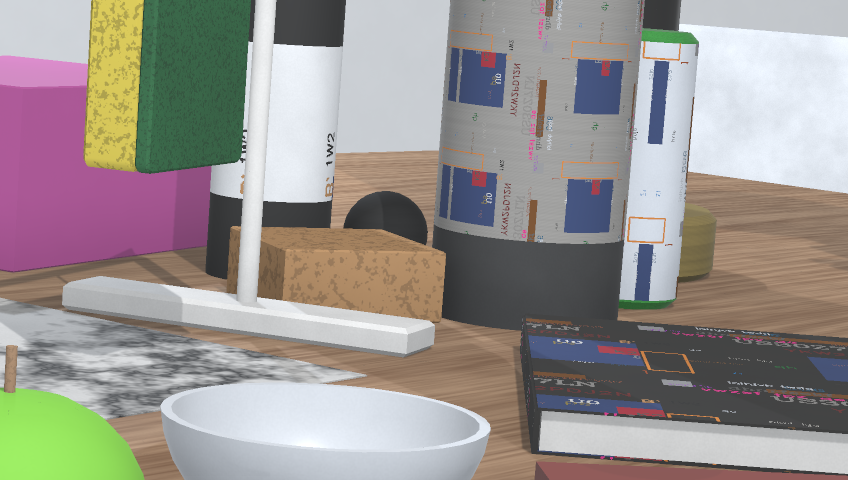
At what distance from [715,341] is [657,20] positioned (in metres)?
0.33

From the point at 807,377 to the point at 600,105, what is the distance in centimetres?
20.2

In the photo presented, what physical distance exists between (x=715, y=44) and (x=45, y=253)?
1.17 metres

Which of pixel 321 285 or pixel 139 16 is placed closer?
pixel 139 16

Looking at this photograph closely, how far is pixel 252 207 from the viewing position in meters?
0.96

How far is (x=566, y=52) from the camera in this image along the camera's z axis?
100.5 centimetres

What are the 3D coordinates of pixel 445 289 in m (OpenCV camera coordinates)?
(0.010, 0.022, 1.037)

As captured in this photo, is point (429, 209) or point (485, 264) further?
point (429, 209)

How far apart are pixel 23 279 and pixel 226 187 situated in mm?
109

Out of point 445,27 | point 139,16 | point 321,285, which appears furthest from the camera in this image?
point 445,27

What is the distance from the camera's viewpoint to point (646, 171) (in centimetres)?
109.7

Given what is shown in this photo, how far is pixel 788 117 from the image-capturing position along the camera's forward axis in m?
2.14

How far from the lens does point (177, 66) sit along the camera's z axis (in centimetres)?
83.4

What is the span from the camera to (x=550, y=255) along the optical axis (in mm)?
1016

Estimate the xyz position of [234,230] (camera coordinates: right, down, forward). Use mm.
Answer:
(-87, -4, 1052)

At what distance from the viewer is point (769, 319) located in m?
1.11

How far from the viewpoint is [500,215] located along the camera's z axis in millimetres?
1016
